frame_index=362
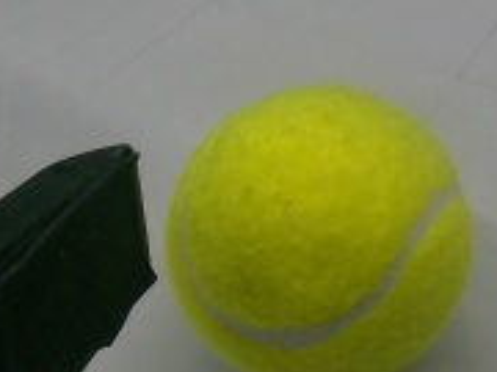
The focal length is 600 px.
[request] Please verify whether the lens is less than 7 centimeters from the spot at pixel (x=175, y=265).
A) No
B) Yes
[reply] A)
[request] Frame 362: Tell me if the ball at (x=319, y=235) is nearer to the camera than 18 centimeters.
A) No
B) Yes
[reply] B)
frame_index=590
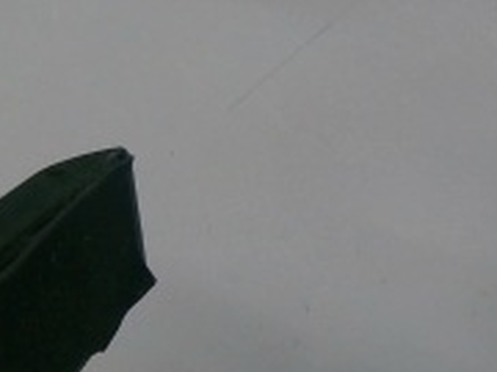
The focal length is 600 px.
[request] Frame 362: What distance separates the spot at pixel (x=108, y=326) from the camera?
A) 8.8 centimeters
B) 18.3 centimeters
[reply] A)
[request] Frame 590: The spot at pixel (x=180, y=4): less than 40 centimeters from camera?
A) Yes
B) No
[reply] A)
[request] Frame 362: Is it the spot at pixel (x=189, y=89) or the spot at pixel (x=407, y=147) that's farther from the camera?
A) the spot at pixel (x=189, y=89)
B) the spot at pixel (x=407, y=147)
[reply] A)
